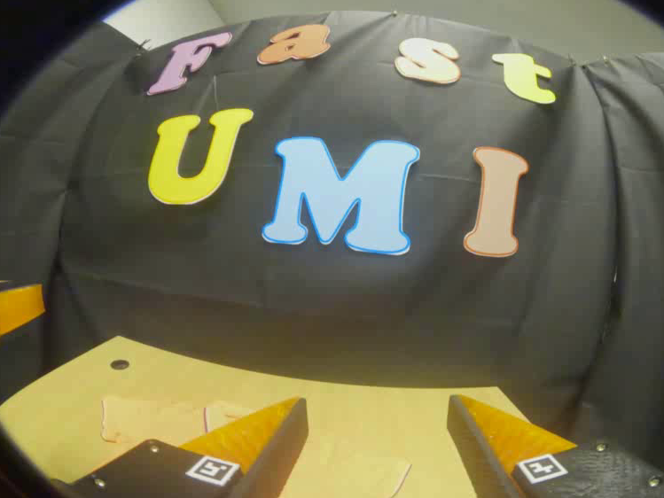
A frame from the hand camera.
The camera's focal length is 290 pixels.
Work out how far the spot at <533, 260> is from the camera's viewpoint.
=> 58.7 cm
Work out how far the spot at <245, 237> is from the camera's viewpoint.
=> 68.4 cm
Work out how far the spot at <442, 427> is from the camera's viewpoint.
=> 42.2 cm
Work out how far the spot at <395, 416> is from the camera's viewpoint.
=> 47.3 cm
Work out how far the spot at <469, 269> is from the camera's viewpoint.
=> 61.5 cm
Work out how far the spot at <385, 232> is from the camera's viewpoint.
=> 64.3 cm
